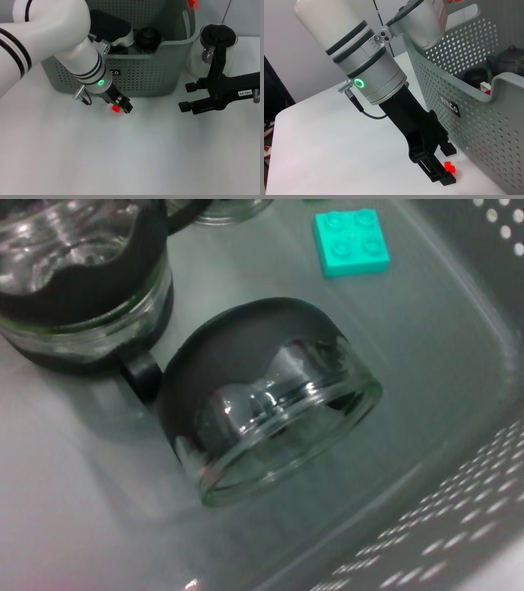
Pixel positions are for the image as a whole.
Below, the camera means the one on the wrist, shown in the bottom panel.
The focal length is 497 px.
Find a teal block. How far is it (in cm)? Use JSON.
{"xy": [351, 241], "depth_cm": 24.2}
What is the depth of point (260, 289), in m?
0.240
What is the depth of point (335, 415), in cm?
20.9
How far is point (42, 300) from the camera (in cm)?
15.0
